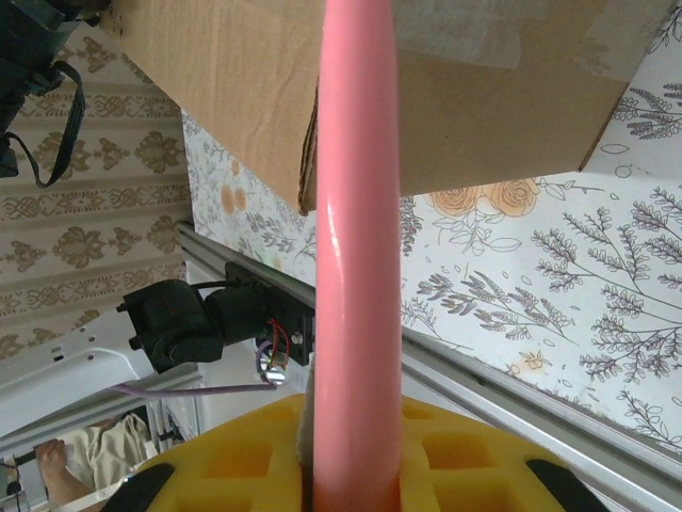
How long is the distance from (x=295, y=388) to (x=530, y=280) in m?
0.337

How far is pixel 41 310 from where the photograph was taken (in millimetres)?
638

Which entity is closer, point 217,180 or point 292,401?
point 292,401

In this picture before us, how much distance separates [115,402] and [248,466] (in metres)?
0.768

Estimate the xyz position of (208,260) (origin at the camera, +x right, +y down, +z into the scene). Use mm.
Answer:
(-213, 8, 654)

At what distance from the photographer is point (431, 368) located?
31.1 centimetres

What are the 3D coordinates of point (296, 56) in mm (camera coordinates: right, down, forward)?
(-11, -45, 93)

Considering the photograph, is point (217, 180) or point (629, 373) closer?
point (629, 373)

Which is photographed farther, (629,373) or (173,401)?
(173,401)

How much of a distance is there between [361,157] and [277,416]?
0.051 meters

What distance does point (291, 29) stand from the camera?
0.305 feet

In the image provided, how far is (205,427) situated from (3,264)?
478mm

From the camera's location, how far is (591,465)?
0.741 ft

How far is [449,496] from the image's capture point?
58 millimetres

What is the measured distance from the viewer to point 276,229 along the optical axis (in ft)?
1.509

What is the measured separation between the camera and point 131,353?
38.9 cm

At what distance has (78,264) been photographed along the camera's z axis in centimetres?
65.6
